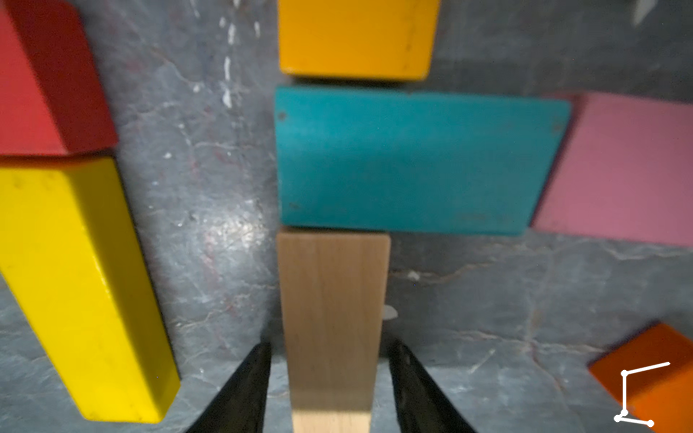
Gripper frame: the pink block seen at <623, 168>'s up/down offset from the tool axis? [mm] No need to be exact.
Shift 73 millimeters up to line up.
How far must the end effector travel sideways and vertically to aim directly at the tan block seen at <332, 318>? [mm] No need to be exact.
Adjust 2 millimeters left and 30 millimeters up.
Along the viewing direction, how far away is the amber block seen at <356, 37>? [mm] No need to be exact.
Close to 45 millimeters.
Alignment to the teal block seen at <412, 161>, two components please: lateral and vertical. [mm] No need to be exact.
Correction is 16 millimeters right and 74 millimeters up.
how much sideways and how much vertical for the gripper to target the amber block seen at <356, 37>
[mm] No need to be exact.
Just 3 millimeters right and 95 millimeters up.
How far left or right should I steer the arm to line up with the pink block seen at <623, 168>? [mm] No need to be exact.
From here, 63 millimeters right.
